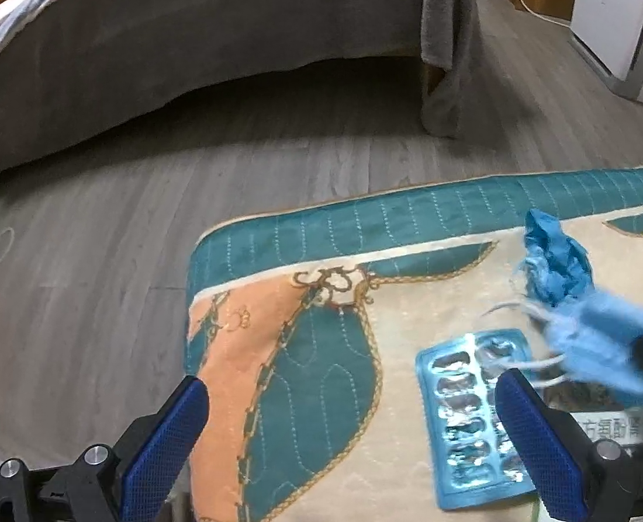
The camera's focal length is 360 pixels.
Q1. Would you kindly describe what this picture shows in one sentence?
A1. Two dark gripper fingers with blue pads are positioned over a teal, cream and orange patterned fabric surface holding a blue blister pack, a blue face mask and a crumpled blue item, with a grey wood-look floor and grey draped fabric beyond.

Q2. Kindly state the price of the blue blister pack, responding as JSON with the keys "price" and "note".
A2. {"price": null, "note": "The price of the blister pack cannot be determined from the photograph."}

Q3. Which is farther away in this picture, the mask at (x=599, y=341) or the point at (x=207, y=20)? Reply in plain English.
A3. That's the point at (x=207, y=20).

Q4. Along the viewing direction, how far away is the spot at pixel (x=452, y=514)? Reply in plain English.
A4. The spot at pixel (x=452, y=514) sits about 0.149 metres away.

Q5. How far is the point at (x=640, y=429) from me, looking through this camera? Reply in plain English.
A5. Close to 0.124 metres.

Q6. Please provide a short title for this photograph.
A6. Gripper Above a Patterned Fabric Surface

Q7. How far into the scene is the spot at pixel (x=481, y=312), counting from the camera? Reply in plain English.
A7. Roughly 0.208 metres from the viewpoint.

